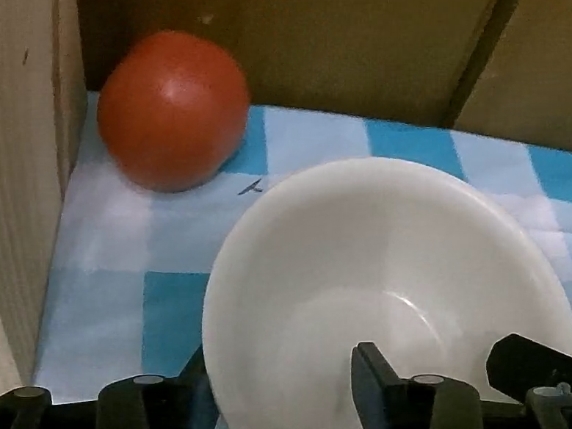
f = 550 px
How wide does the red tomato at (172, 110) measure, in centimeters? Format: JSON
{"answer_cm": 6.1}
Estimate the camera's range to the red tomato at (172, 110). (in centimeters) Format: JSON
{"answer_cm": 20.8}
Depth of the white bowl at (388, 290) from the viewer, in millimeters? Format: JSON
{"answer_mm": 183}
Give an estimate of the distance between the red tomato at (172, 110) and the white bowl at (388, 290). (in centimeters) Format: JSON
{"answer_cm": 10.7}
